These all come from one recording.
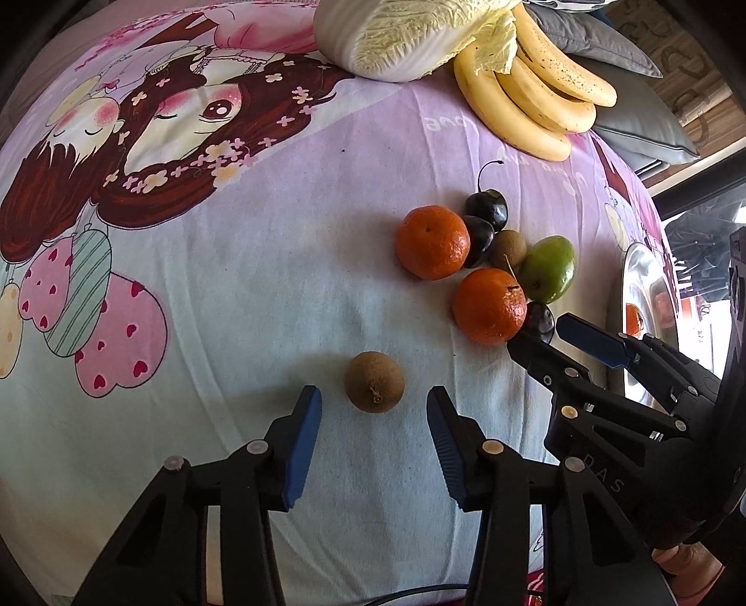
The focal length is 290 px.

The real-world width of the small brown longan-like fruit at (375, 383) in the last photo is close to 26 mm.
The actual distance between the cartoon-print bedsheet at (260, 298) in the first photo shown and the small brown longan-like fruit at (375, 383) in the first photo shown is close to 64 mm.
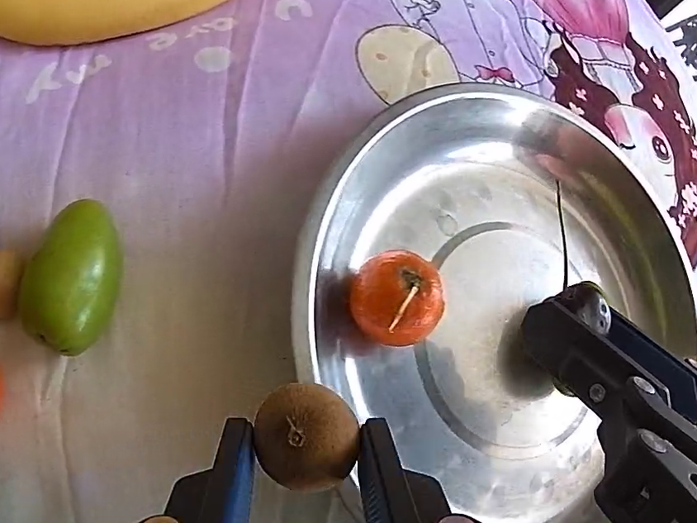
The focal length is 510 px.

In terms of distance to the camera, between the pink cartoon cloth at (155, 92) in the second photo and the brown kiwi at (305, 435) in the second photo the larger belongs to the pink cartoon cloth.
